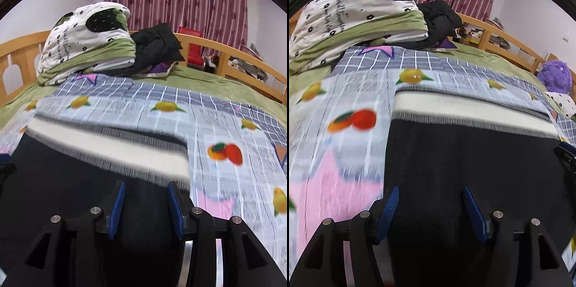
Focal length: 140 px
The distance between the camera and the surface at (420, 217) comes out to 100 mm.
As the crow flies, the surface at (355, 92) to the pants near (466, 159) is 237 mm.
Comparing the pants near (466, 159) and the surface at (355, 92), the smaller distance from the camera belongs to the pants near (466, 159).
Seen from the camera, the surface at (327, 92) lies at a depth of 211 mm.
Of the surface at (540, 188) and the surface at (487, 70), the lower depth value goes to the surface at (540, 188).
